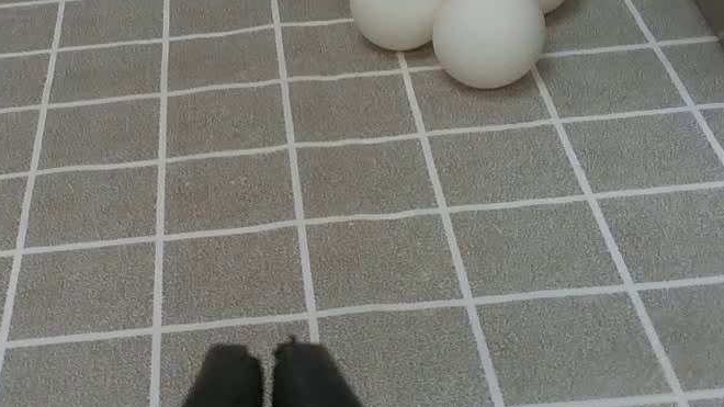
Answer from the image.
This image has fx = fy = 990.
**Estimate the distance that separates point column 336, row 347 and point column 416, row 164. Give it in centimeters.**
8.4 centimeters

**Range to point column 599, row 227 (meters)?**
0.327 meters

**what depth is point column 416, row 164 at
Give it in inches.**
13.7 inches

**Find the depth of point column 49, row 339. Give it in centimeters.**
29.1 centimeters

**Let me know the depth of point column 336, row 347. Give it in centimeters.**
29.1 centimeters

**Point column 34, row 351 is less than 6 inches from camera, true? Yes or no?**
no

